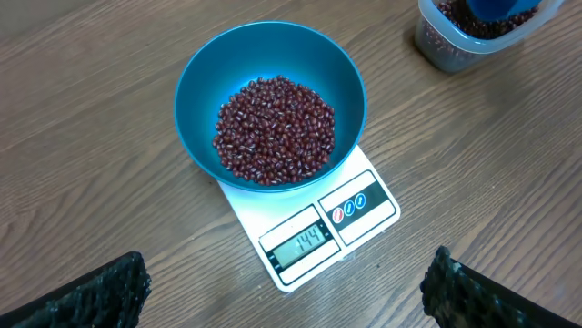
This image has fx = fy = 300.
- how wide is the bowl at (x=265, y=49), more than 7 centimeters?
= Yes
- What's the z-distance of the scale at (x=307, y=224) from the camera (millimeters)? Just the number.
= 308
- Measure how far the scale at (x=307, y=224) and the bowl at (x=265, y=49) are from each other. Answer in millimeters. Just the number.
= 188
